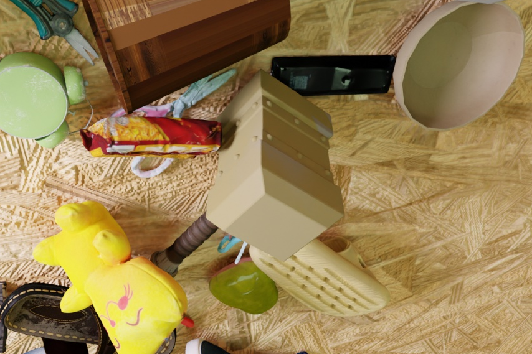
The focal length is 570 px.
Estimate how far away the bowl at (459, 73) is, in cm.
66.0
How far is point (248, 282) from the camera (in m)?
0.78
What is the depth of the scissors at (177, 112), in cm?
65.2
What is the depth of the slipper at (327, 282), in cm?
78.5
